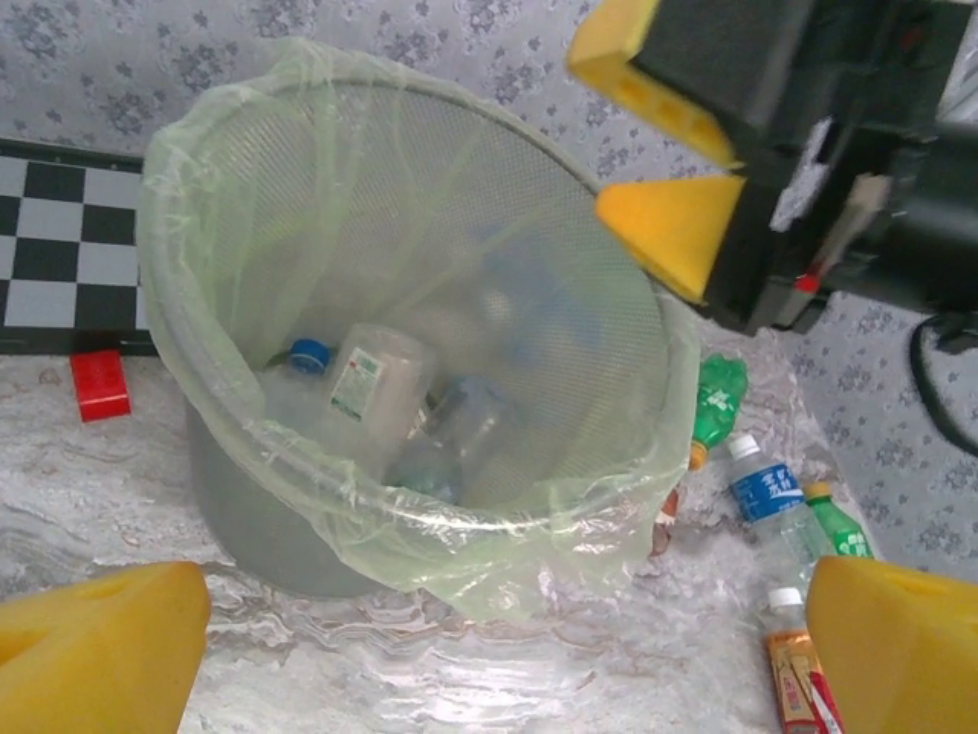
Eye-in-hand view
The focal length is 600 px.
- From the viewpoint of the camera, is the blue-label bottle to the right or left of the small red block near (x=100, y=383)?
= right
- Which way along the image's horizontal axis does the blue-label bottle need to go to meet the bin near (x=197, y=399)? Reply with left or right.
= left
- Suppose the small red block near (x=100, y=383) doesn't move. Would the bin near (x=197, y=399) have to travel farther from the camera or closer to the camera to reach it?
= farther
